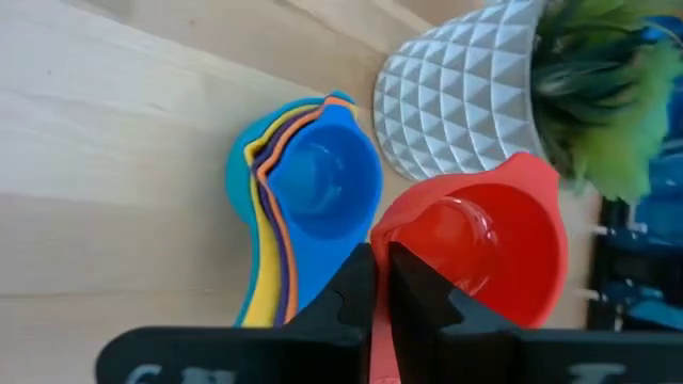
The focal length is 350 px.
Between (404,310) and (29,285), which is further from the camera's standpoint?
(29,285)

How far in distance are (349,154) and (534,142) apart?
0.101 meters

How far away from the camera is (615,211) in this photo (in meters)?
0.574

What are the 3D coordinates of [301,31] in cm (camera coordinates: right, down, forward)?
(-3.0, -11.4, 23.9)

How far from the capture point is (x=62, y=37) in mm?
162

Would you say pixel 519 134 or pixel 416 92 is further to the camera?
pixel 416 92

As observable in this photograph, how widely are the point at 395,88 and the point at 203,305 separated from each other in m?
0.198

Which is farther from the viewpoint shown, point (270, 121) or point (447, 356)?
point (270, 121)

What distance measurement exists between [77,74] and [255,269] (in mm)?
129

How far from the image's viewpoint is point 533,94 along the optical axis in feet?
0.595

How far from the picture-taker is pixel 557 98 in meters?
0.178

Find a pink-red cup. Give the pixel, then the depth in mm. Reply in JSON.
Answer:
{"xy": [491, 245], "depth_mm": 137}

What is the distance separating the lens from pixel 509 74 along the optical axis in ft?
0.599

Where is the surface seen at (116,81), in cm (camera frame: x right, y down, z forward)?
(-11.7, -5.9, 17.6)

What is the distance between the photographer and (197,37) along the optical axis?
199 millimetres

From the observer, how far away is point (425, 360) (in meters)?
0.065

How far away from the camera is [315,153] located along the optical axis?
205 millimetres

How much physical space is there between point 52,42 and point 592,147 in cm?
27.8
